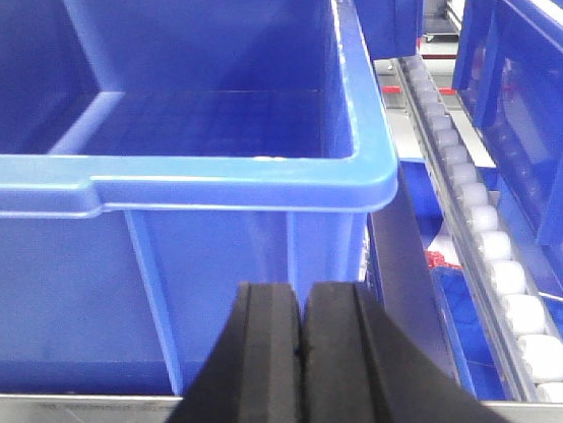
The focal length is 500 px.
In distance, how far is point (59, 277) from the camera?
240 millimetres

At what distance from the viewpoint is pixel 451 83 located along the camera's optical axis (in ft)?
2.26

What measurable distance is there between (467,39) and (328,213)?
0.50 m

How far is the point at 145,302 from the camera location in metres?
0.25

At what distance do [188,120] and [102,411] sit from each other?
14.33 inches

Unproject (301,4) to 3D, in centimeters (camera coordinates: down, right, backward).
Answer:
(-24.6, 2.3, -58.8)

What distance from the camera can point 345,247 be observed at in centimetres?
22.8

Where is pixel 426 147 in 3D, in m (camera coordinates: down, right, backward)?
(-0.076, 0.174, -0.598)

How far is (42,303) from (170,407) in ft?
0.33

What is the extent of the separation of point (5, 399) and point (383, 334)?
289mm

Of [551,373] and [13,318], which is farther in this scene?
[551,373]

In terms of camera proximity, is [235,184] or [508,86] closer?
[235,184]

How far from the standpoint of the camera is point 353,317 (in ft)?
0.33

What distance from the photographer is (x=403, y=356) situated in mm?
85

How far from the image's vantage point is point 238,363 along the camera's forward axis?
0.09 m

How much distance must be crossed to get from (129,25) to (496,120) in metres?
0.44

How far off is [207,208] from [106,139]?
0.40m

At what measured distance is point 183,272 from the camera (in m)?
0.24

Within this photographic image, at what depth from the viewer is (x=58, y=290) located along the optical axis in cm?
24.6

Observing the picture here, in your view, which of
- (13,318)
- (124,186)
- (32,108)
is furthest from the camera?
(32,108)

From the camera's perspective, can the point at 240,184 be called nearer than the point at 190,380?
Yes

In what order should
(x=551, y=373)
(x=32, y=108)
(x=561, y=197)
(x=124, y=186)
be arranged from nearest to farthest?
1. (x=124, y=186)
2. (x=551, y=373)
3. (x=561, y=197)
4. (x=32, y=108)

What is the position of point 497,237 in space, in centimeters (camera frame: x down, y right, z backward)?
(2.2, 18.3, -42.6)
